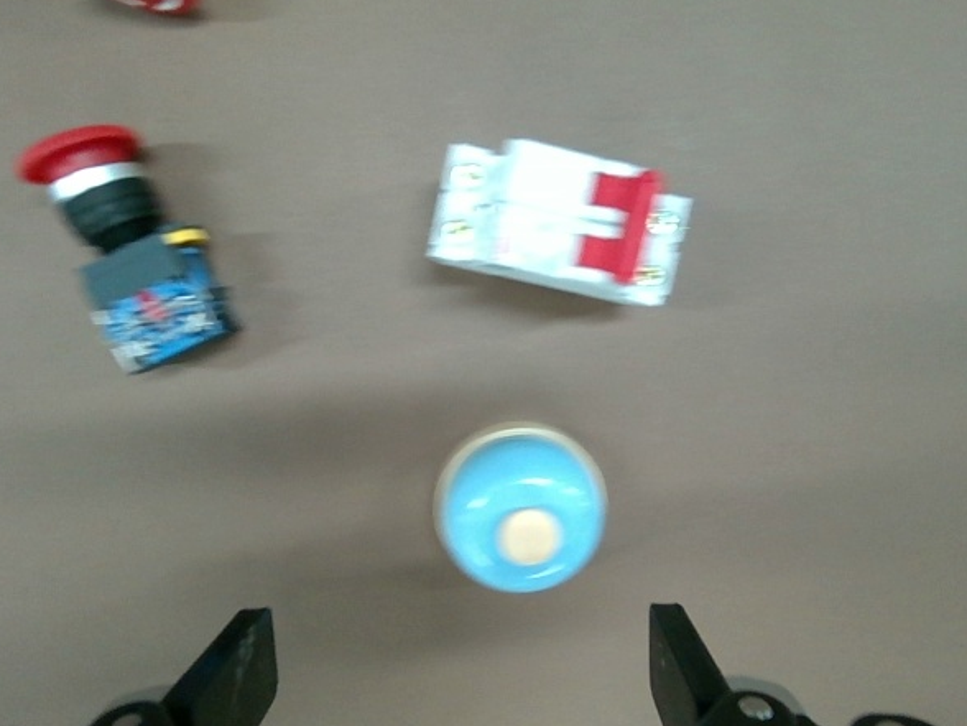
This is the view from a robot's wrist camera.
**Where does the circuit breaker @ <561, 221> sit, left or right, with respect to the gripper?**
Right

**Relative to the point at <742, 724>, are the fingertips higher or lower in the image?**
Higher

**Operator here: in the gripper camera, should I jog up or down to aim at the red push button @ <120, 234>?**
Up

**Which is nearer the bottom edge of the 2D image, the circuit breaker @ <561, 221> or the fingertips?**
The fingertips

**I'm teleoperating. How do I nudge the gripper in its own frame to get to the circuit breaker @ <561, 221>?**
Right by 1.1 inches, up by 4.1 inches and forward by 1.0 inches

